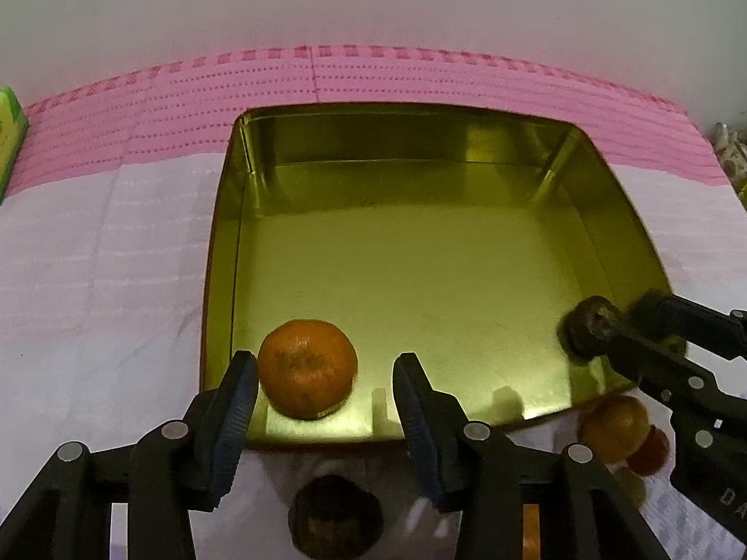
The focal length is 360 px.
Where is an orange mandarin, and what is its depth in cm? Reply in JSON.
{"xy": [307, 368], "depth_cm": 13.5}
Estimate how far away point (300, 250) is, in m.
0.201
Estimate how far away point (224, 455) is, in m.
0.075
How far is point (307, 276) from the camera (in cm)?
19.3
